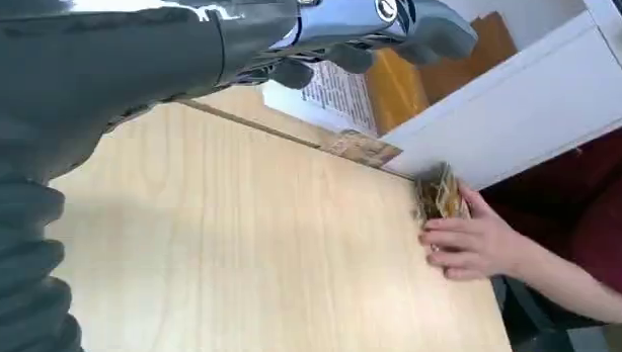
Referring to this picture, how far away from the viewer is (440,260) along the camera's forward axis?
379mm

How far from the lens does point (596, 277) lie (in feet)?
1.350

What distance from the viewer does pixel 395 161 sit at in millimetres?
399

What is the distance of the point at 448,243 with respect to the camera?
1.258ft

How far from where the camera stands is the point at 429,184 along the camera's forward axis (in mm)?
429

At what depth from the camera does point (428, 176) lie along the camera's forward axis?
429mm

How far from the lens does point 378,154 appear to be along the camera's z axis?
15.23 inches
